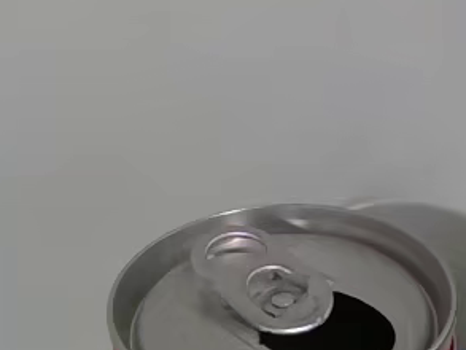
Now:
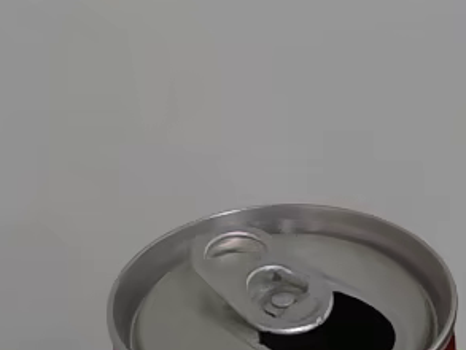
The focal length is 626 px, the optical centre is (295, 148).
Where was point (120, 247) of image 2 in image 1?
[352, 75]
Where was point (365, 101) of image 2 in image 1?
[463, 6]
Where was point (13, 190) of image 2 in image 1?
[320, 47]
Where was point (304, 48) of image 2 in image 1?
out of view
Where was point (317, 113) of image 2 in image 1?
[438, 13]
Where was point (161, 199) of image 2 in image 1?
[368, 54]
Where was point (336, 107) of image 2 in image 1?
[448, 10]
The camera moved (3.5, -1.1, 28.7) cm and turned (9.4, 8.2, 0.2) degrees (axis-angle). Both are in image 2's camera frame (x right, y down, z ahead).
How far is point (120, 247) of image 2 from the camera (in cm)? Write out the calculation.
Match in image 1: (352, 75)
Lens distortion: small
Without the rotation = (352, 75) rotated by (-9.4, -8.2, -0.2) degrees = (262, 178)
Parallax in x = 262 - 120 = 142 px
Pixels from centre = 262 - 295 = -33 px
Depth = (focal length * move right - pixels from centre * move ahead) / parallax = (626 * 3.5 - (-33) * 28.7) / 142 = (2191 - (-947.1)) / 142 = 3138.1 / 142 = 22.1 cm
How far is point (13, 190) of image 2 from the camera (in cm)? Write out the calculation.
Match in image 1: (320, 47)
Lens distortion: small
Without the rotation = (320, 47) rotated by (-9.4, -8.2, -0.2) degrees = (230, 151)
Parallax in x = 230 - 13 = 217 px
Pixels from centre = 230 - 295 = -65 px
Depth = (focal length * move right - pixels from centre * move ahead) / parallax = (626 * 3.5 - (-65) * 28.7) / 217 = (2191 - (-1865.5)) / 217 = 4056.5 / 217 = 18.7 cm
